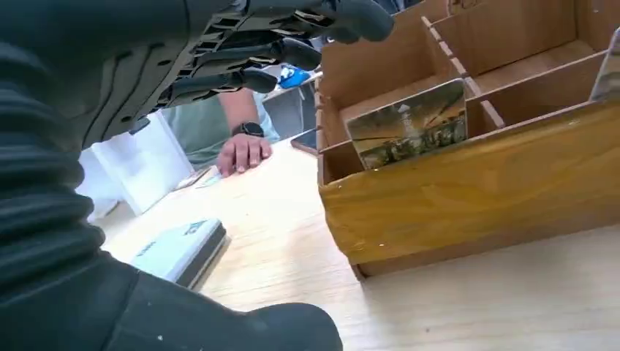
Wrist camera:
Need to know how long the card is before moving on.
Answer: Estimated 53 mm.
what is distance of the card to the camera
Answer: 147 mm, roughly.
